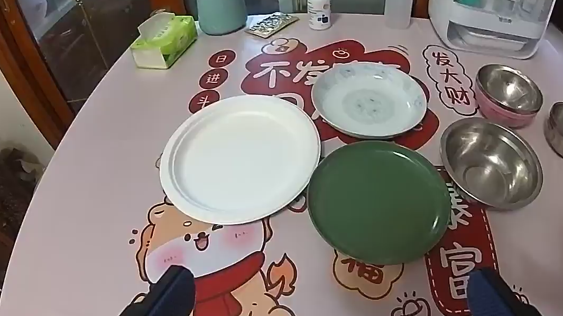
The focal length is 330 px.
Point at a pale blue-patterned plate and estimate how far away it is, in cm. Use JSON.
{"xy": [368, 101], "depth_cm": 51.3}
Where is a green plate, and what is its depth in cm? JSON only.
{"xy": [379, 200], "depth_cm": 40.3}
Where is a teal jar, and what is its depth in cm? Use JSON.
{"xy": [220, 2], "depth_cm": 60.3}
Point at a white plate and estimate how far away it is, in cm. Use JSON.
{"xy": [240, 158], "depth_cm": 45.0}
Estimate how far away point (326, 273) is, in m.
0.35
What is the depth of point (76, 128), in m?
0.50
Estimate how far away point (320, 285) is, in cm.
34.5
